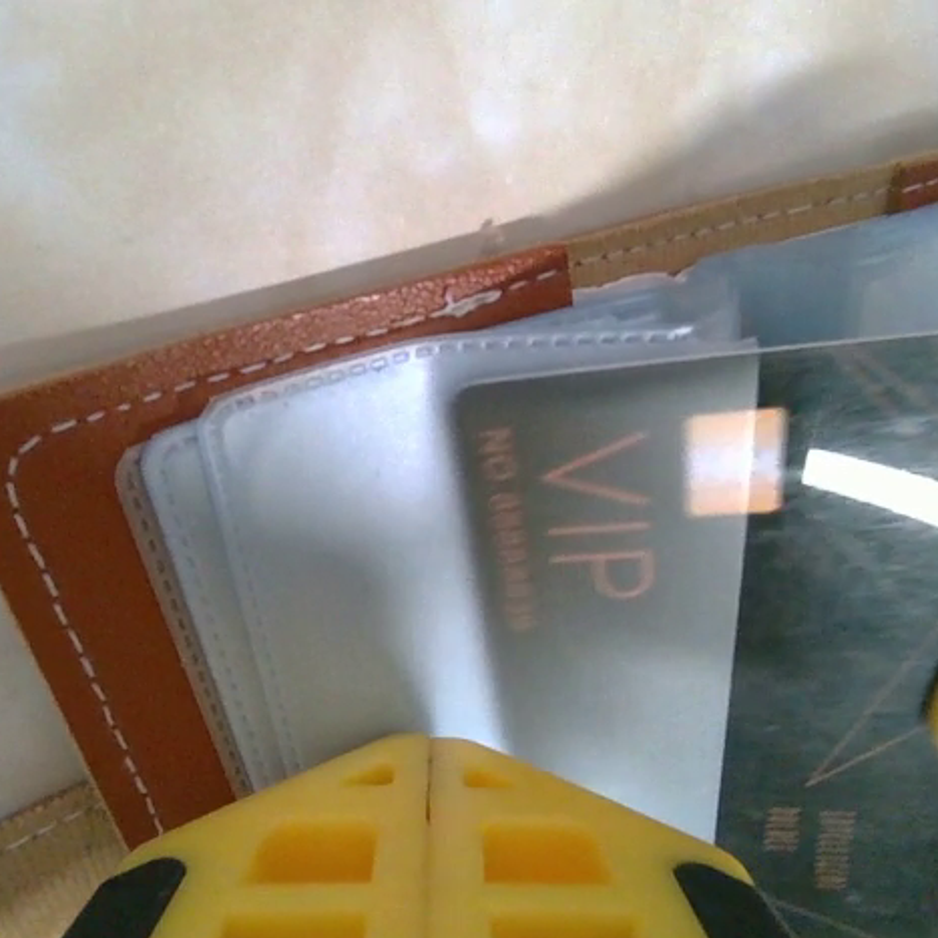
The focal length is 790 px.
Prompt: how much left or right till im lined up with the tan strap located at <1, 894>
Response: 4.4 centimetres left

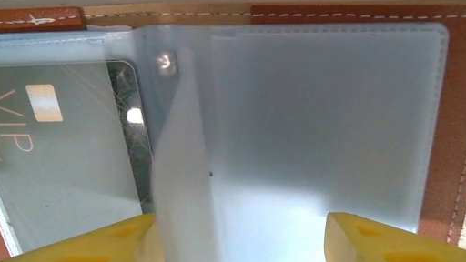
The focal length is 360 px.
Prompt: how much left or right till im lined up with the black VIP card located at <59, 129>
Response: 5.5 centimetres left

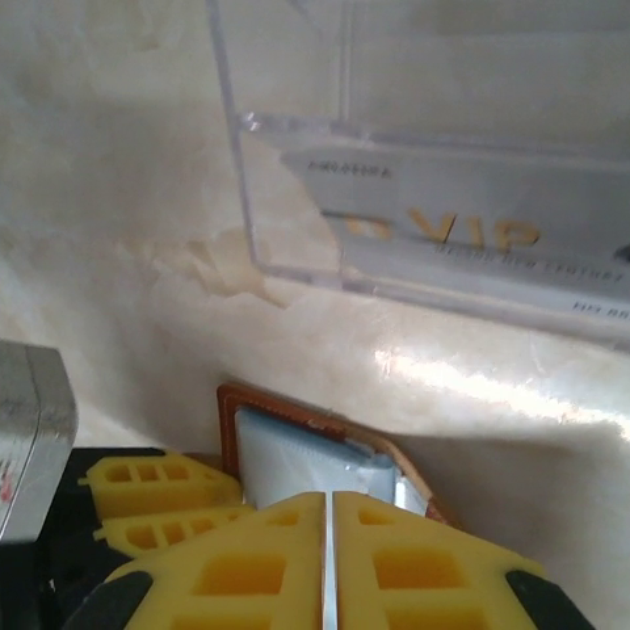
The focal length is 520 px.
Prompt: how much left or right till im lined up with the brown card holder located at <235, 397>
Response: 3.6 centimetres left

